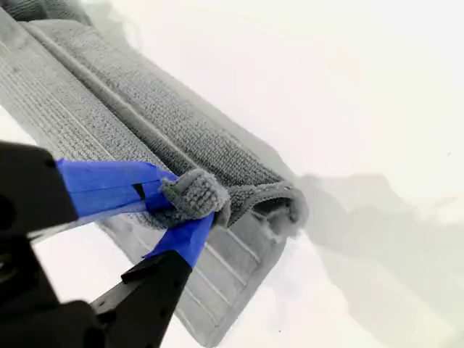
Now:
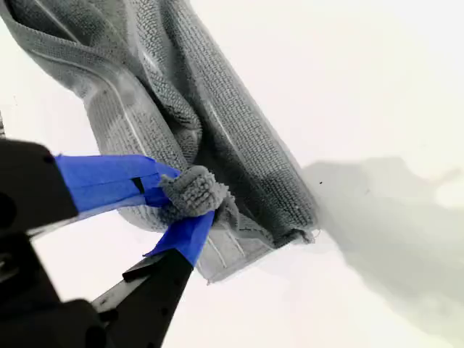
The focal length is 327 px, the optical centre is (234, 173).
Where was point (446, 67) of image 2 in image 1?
[352, 245]
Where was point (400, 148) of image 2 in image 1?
[319, 294]
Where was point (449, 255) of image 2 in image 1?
out of view
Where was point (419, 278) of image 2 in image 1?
out of view
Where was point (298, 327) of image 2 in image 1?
out of view
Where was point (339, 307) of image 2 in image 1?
out of view
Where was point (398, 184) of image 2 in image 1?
[317, 321]
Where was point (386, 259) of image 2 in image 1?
out of view
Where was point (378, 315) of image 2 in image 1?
out of view
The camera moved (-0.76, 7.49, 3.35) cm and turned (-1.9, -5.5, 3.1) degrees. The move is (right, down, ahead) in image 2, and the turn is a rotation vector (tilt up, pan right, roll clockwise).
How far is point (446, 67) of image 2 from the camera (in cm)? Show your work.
Match in image 1: (352, 245)
Lens distortion: small
With the camera's turn undone = (352, 245) rotated by (1.9, 5.5, -3.1) degrees = (392, 229)
Shift in y = 229 - 67 = 162 px
Pixels from centre = 229 - 173 = 56 px
Depth = (focal length * move down - pixels from centre * move ahead) / shift = (327 * 7.49 - 56 * 3.35) / 162 = (2449.23 - 187.6) / 162 = 2261.63 / 162 = 14.0 cm
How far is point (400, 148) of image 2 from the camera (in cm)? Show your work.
Match in image 1: (319, 294)
Lens distortion: small
With the camera's turn undone = (319, 294) rotated by (1.9, 5.5, -3.1) degrees = (359, 280)
Shift in y = 280 - 148 = 132 px
Pixels from centre = 280 - 173 = 107 px
Depth = (focal length * move down - pixels from centre * move ahead) / shift = (327 * 7.49 - 107 * 3.35) / 132 = (2449.23 - 358.45) / 132 = 2090.78 / 132 = 15.8 cm
